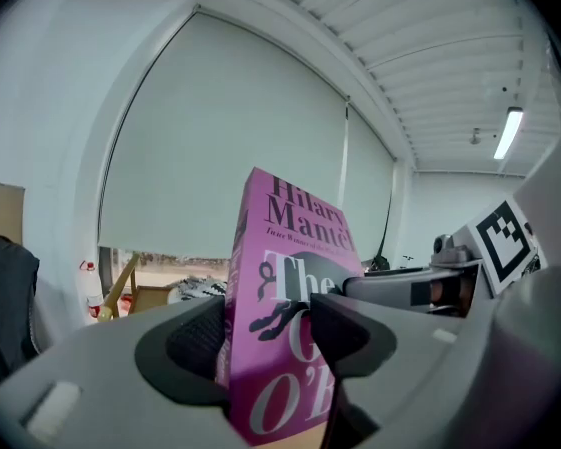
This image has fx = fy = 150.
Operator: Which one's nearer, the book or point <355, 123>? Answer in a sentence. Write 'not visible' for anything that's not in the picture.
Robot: The book is in front.
